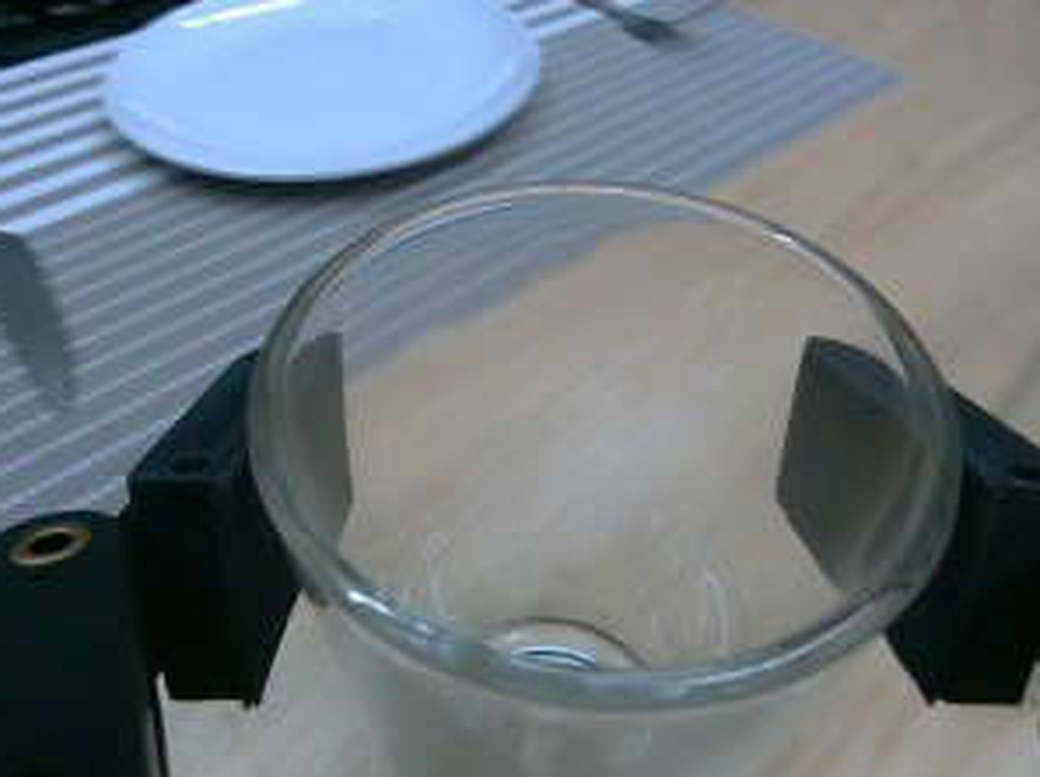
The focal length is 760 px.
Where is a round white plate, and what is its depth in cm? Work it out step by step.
Location: (330, 75)
Edge pixels: (103, 98), (539, 58)
Size in pixels = sqrt((539 - 103)**2 + (98 - 58)**2) = 438 px
Real size ~ 19.7 cm
Depth = focal length * real size / size in pixels = 760 * 19.7 / 438 = 34.2 cm
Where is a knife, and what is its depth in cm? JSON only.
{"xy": [5, 267], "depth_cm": 28.0}
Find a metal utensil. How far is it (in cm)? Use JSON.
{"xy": [642, 26], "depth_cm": 42.3}
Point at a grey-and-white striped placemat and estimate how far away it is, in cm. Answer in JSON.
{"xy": [180, 250], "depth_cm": 29.0}
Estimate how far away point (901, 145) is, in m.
0.343
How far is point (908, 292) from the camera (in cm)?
27.5
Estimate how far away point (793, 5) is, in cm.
44.7
